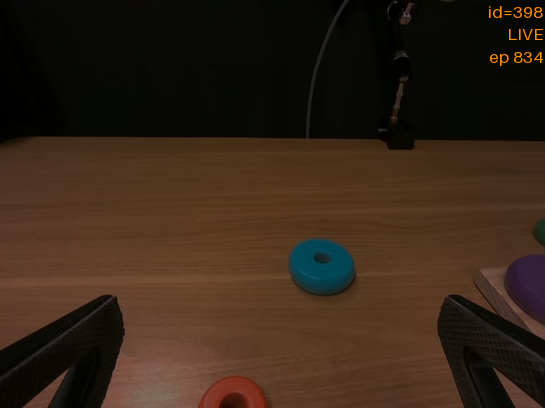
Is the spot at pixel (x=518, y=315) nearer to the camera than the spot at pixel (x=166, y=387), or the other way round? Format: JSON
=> {"value": "spot at pixel (x=166, y=387)"}
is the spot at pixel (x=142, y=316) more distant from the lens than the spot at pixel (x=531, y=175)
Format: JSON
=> {"value": false}
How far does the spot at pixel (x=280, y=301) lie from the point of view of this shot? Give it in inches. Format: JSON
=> {"value_in": 11.4}
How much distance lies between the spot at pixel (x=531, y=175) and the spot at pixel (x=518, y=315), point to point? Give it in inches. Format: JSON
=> {"value_in": 14.2}
